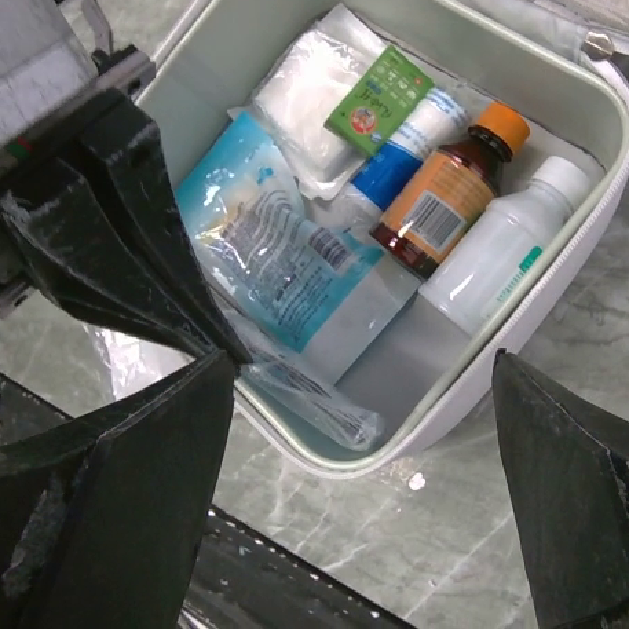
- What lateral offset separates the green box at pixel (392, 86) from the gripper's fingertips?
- 0.011 m to the right
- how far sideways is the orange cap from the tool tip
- 0.068 m to the right
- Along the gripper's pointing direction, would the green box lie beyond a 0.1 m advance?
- yes
